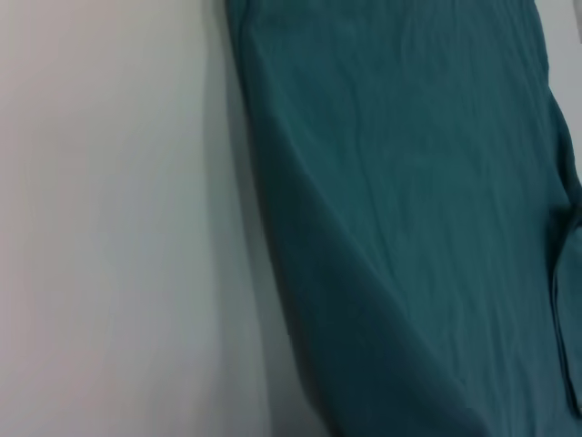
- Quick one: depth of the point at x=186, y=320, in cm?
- 16.8 centimeters.
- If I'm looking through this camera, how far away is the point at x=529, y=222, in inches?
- 17.6 inches.
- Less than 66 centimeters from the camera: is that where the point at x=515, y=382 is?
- Yes.
